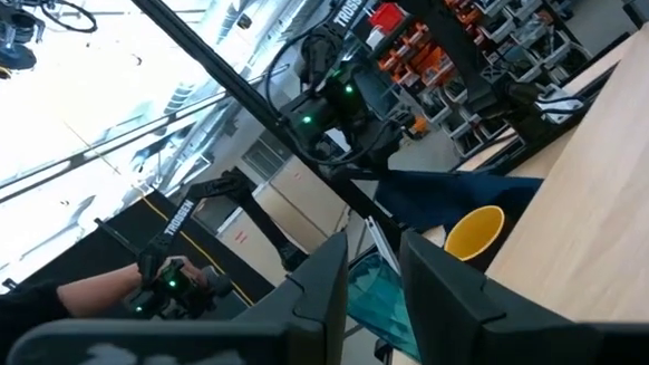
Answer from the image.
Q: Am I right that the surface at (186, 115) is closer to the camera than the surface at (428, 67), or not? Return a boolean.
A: False
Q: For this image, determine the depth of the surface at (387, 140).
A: Approximately 0.55 m
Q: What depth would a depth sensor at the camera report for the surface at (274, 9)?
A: Approximately 4.49 m
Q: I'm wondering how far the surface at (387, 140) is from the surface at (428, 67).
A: Approximately 1.93 m
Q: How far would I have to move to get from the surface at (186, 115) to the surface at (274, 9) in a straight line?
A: Approximately 1.69 m
